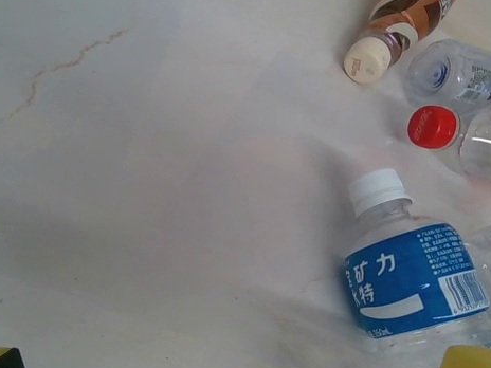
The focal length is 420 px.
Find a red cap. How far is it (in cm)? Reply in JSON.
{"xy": [433, 124], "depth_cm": 28.6}
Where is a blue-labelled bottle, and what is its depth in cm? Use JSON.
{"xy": [412, 282], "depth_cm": 20.4}
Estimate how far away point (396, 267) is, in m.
0.209
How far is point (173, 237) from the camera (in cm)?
21.8
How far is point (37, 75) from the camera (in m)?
0.222
